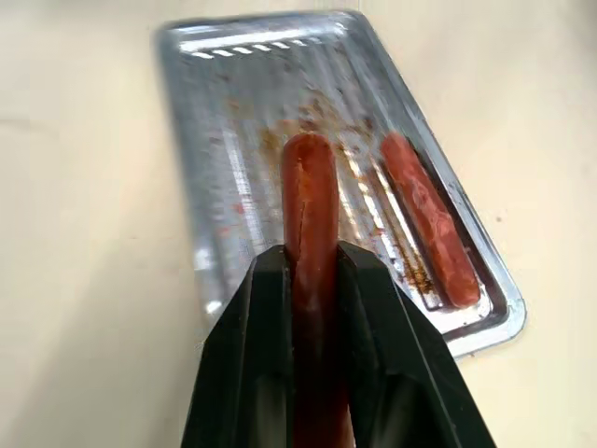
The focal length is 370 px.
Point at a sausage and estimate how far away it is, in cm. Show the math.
Position in the image: (434, 224)
Endpoints: (391, 133), (471, 305)
Apparent size = √((471 - 391)² + (305 - 133)²) = 190 px
Actual size ≈ 9.3 cm
Distance from the camera = focal length × actual size / apparent size = 370 × 9.3 / 190 = 18.1 cm
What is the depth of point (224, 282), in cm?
16.7
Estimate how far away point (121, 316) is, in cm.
16.3
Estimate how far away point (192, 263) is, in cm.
17.3
